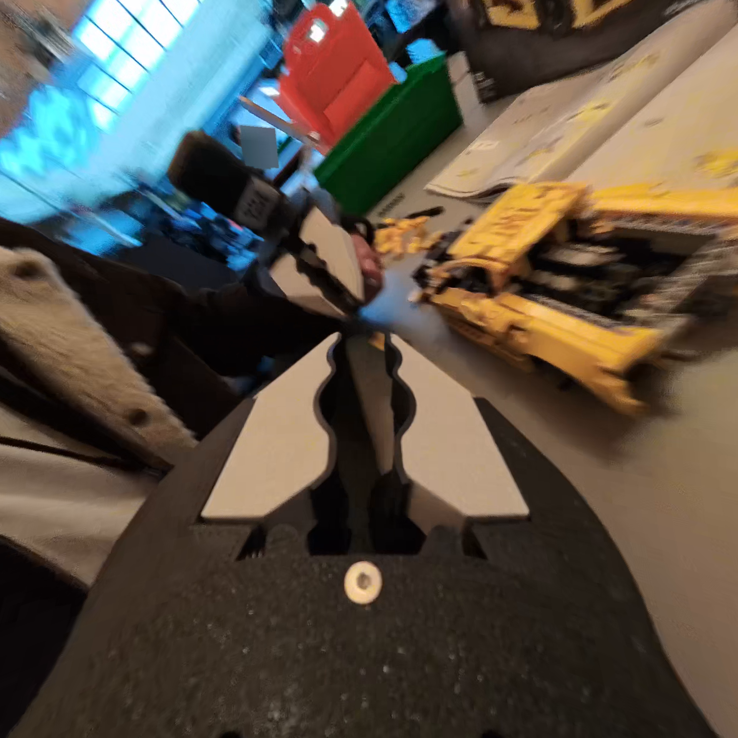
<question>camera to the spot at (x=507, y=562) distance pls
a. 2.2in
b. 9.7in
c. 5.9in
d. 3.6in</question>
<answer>a.</answer>
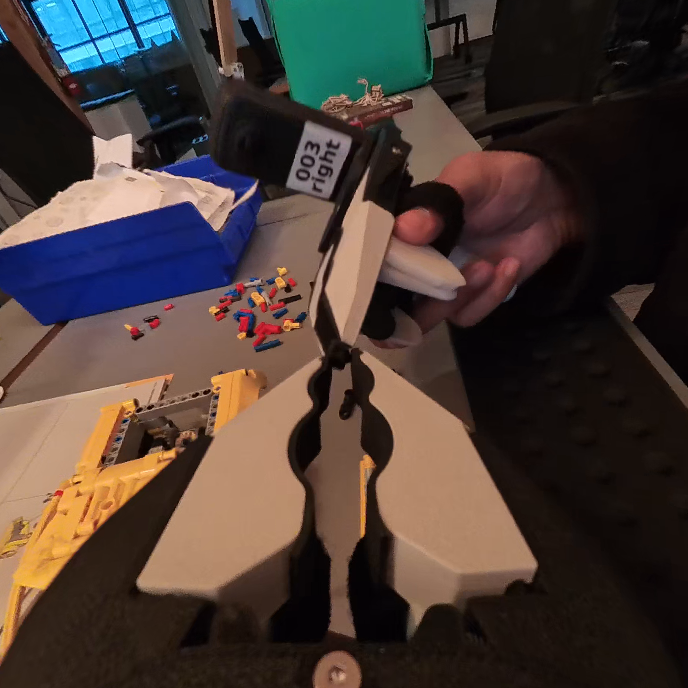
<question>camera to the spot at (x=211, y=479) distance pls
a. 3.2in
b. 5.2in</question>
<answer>a.</answer>
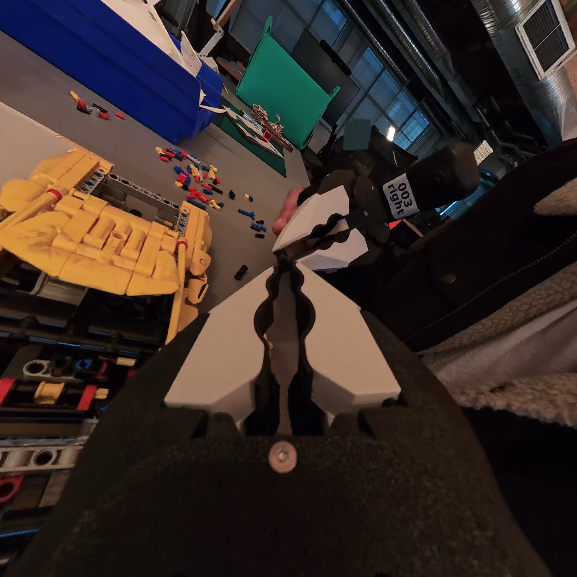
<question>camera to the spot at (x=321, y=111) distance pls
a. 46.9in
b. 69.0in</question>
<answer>a.</answer>
